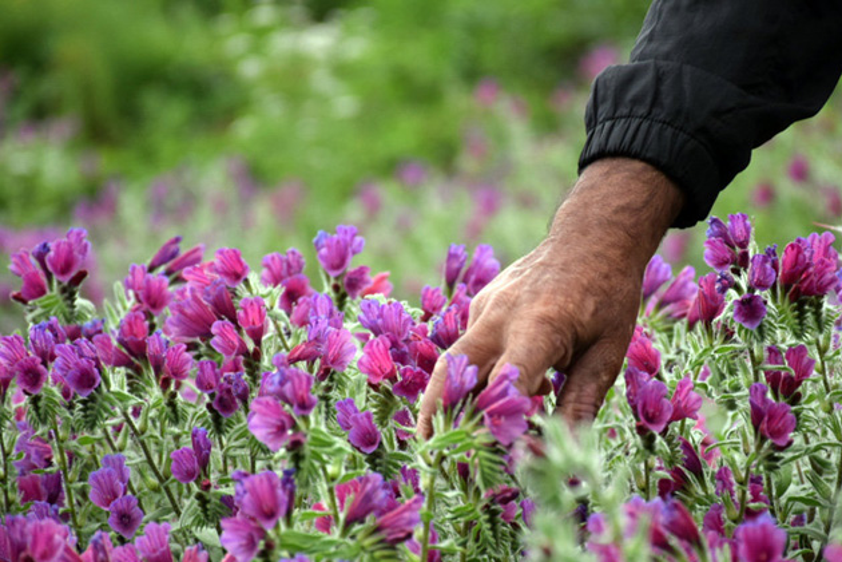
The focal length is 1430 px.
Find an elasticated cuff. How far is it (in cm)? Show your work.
Pixel: (659, 157)
Edges: (596, 123), (718, 193)
Apparent size = √((718 - 596)² + (193 - 123)²) = 141 px
Real size ≈ 9.1 cm
Depth = focal length × real size / apparent size = 1430 × 9.1 / 141 = 92.3 cm
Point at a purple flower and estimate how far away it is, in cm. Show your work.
Pixel: (504, 407)
Edges: (503, 367), (507, 446)
Apparent size = √((507 - 503)² + (446 - 367)²) = 79 px
Real size ≈ 4.4 cm
Depth = focal length × real size / apparent size = 1430 × 4.4 / 79 = 79.6 cm
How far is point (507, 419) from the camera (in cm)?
79.6
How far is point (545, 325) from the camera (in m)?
0.846
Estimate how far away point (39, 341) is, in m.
0.935
